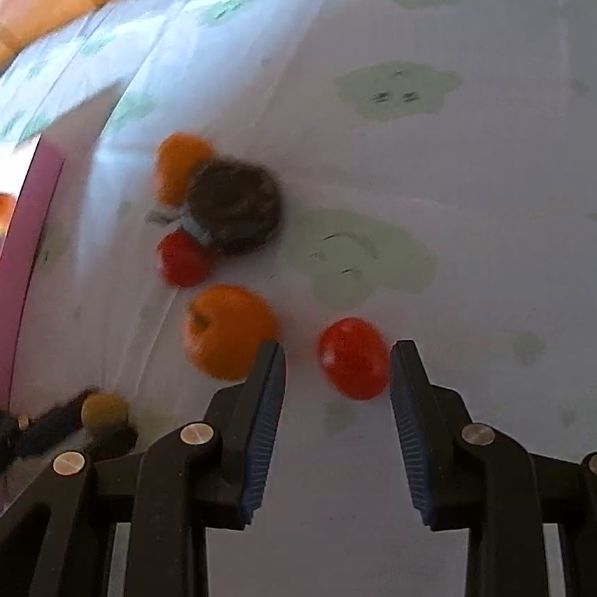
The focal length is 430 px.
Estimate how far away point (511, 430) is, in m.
0.14
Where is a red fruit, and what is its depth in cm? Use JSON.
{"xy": [351, 347], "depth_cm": 14.8}
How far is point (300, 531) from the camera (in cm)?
14.0
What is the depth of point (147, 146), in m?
0.27
